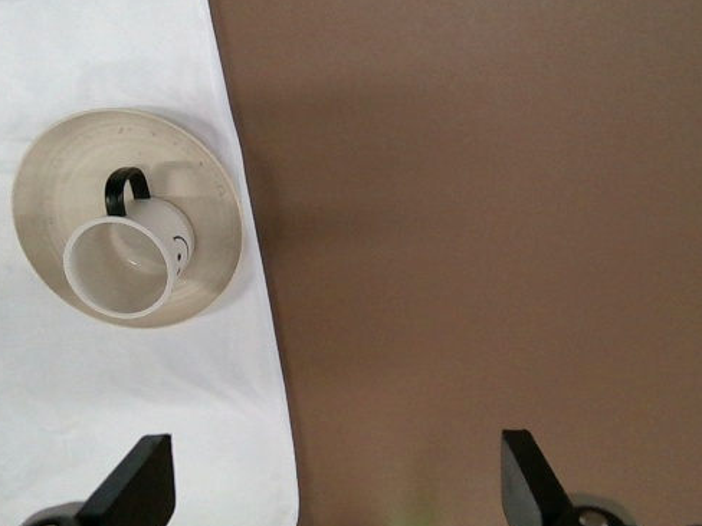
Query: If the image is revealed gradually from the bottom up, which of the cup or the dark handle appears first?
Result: The cup.
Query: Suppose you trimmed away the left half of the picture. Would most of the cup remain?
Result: No.
